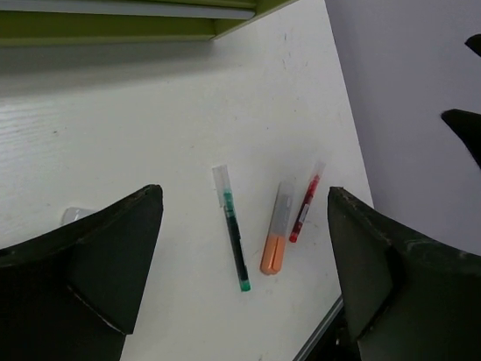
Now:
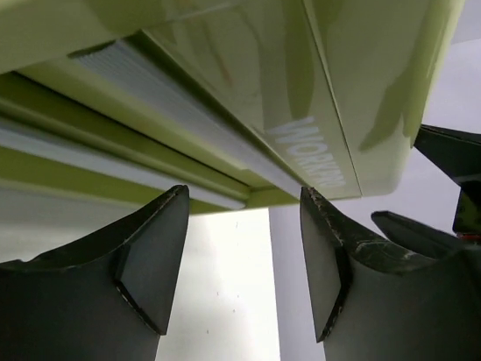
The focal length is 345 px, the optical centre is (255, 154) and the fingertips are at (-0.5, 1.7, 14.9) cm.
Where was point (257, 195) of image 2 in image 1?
[263, 1]
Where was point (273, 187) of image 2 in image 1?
out of view
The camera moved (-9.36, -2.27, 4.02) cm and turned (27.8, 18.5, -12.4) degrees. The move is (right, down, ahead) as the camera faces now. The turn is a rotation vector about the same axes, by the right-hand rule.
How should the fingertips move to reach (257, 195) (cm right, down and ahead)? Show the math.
In image 1: (263, 1)
Lens distortion: small
Corrected for the turn = (263, 1) rotated by (-27.8, -18.5, 12.4) degrees = (165, 168)
Disparity in x = 165 - 257 = -92 px
Pixels from centre = 165 - 255 = -90 px
Depth = (focal length * move right - pixels from centre * move ahead) / disparity = (345 * (-9.36) - (-90) * 4.02) / (-92) = (-3229.2 - (-361.8)) / (-92) = -2867.4 / (-92) = 31.2 cm
Right of the camera = (x - centre x) * depth / focal length = (257 - 255) * 31.2 / 345 = 0.2 cm
Down from the camera = (y - centre y) * depth / focal length = (195 - 154) * 31.2 / 345 = 3.7 cm
Offset = (right, down, depth) - fingertips = (0.2, 3.7, 31.2) - (-0.5, 1.7, 14.9) = (0.7, 2.0, 16.3) cm
Between the fingers? no
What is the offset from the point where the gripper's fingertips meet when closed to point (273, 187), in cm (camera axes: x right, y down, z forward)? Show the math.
In image 1: out of view, so can't triangulate
Estimated depth ~ 29.8 cm
Right of the camera = (x - centre x) * depth / focal length = (273 - 255) * 29.8 / 345 = 1.6 cm
Down from the camera = (y - centre y) * depth / focal length = (187 - 154) * 29.8 / 345 = 2.9 cm
Offset = (right, down, depth) - fingertips = (1.6, 2.9, 29.8) - (-0.5, 1.7, 14.9) = (2.1, 1.2, 14.9) cm
Between the fingers? no
